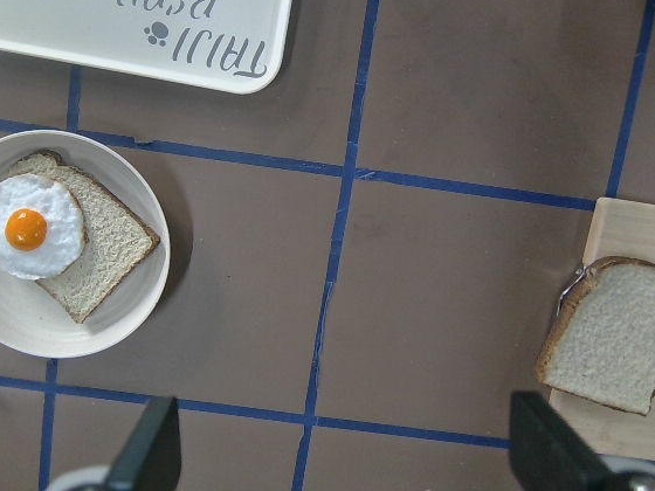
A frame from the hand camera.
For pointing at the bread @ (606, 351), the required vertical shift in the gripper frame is down.
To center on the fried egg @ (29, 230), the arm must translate left.
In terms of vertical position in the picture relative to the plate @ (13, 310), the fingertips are further down.
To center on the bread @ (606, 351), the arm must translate right.
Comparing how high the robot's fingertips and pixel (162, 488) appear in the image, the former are higher.
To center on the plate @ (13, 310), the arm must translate left.
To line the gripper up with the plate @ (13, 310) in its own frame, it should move 271 mm left and 68 mm down.
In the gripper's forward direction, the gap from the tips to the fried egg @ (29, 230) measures 293 mm.
